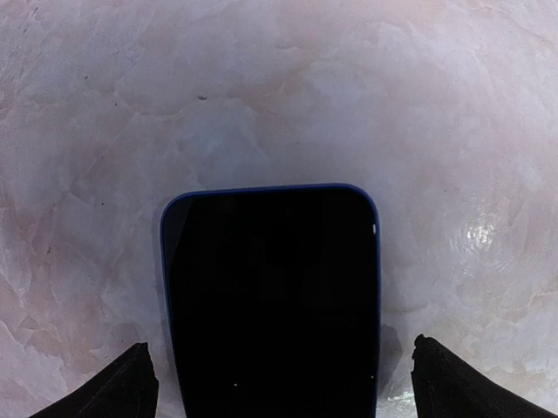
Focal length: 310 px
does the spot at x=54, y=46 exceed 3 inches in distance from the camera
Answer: yes
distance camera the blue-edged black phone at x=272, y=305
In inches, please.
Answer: 4.0 inches
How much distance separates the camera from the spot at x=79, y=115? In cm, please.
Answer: 11.0 centimetres
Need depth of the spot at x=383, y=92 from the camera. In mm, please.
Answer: 107 millimetres
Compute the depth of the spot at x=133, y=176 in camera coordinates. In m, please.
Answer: 0.108 metres
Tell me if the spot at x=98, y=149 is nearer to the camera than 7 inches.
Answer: yes
